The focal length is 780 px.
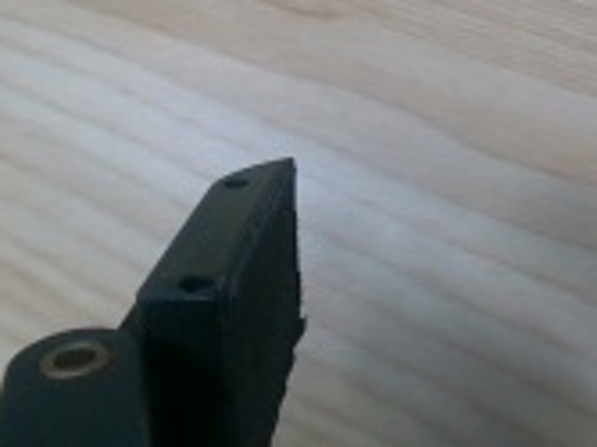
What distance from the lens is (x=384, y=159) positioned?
140mm

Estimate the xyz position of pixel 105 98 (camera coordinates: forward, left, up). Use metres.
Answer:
(0.155, 0.037, 0.024)

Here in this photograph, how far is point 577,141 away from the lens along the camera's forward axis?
136mm

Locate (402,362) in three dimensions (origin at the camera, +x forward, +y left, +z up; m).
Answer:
(0.123, -0.017, -0.022)

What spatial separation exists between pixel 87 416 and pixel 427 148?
91mm

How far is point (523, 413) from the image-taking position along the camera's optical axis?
0.117 metres

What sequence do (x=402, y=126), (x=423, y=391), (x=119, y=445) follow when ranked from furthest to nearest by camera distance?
(x=402, y=126) > (x=423, y=391) > (x=119, y=445)

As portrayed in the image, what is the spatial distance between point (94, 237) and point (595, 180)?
0.292 feet

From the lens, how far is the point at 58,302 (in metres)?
0.137

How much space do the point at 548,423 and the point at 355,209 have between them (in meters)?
0.048

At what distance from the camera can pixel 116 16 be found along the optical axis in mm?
164

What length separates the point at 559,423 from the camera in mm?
115

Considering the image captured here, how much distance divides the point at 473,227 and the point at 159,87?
0.067 m

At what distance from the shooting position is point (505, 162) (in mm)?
136

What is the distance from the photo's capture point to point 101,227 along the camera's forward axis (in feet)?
0.467

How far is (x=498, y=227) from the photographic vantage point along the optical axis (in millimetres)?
131

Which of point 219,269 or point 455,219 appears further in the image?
point 455,219

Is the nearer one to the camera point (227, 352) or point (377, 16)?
point (227, 352)

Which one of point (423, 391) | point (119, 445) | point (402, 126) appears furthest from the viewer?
point (402, 126)

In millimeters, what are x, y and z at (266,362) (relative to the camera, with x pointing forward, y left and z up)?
(85, 3, -15)

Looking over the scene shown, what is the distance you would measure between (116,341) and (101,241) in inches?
2.81

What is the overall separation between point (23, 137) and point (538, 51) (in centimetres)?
10.0

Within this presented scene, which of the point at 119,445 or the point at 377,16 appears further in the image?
the point at 377,16
